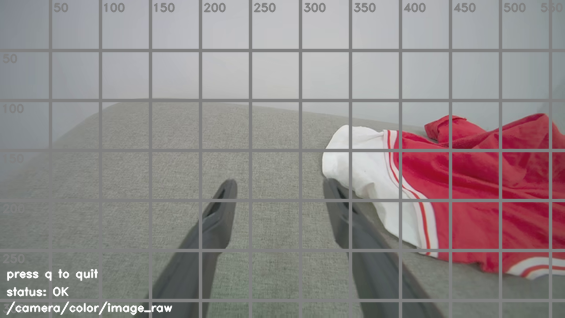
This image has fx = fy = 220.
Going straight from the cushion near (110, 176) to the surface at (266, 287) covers 199 mm.
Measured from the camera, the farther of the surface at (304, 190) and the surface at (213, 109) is the surface at (213, 109).
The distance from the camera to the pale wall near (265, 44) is 469 mm.
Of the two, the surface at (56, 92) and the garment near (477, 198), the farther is the surface at (56, 92).
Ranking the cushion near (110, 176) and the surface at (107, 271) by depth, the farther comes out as the cushion near (110, 176).
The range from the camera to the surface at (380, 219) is 210 mm.
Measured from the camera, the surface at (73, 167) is 238 mm away.
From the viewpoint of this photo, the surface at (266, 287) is 157 mm away.
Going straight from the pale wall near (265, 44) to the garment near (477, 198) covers 447 mm.
